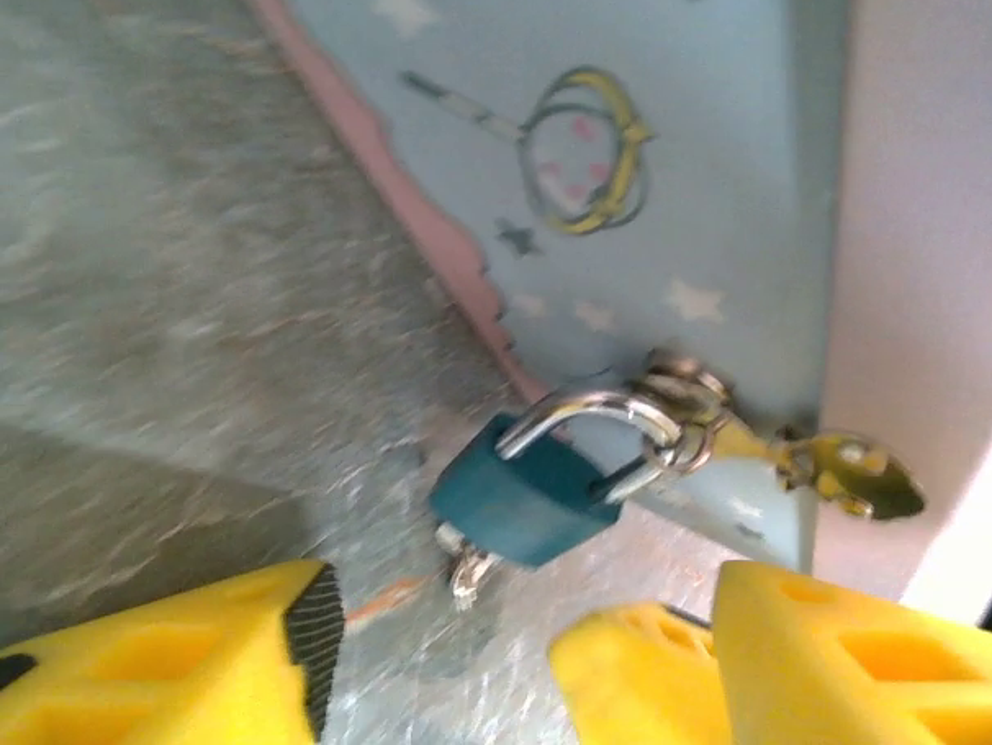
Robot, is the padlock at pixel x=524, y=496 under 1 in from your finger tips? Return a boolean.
True
